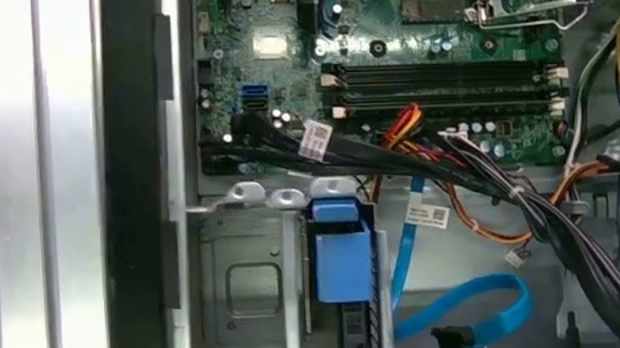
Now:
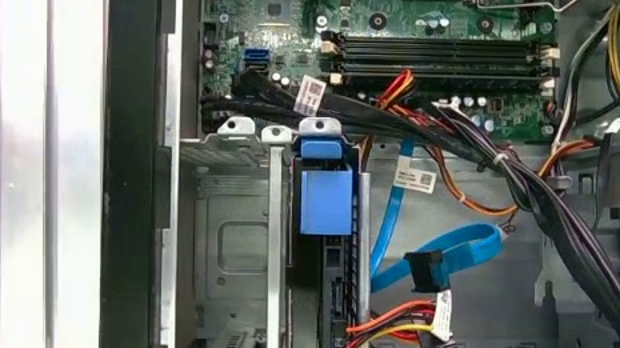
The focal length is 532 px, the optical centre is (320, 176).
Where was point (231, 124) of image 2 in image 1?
[238, 191]
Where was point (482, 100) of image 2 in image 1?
[490, 125]
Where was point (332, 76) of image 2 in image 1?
[335, 110]
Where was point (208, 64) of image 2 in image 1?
[205, 104]
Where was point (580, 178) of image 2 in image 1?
[594, 198]
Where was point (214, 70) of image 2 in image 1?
[211, 108]
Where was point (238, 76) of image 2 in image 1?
[237, 115]
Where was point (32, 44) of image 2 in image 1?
[20, 91]
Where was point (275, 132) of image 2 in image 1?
[286, 197]
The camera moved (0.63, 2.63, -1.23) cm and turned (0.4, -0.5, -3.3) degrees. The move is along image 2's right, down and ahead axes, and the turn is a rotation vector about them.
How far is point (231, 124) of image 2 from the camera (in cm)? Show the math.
Same point in image 1: (238, 191)
Lens distortion: small
Corrected for the turn = (238, 191) rotated by (-0.4, 0.5, 3.3) degrees = (242, 190)
Disparity in y = 190 - 124 = 66 px
Pixels from centre = 190 - 176 = 14 px
Depth = (focal length * move down - pixels from centre * move ahead) / disparity = (532 * 2.63 - 14 * (-1.23)) / 66 = (1399.16 - (-17.22)) / 66 = 1416.38 / 66 = 21.5 cm
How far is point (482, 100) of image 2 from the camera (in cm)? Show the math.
Same point in image 1: (490, 125)
Lens distortion: small
Corrected for the turn = (490, 125) rotated by (-0.4, 0.5, 3.3) degrees = (498, 139)
Disparity in y = 139 - 100 = 39 px
Pixels from centre = 139 - 176 = -37 px
Depth = (focal length * move down - pixels from centre * move ahead) / disparity = (532 * 2.63 - (-37) * (-1.23)) / 39 = (1399.16 - 45.51) / 39 = 1353.65 / 39 = 34.7 cm
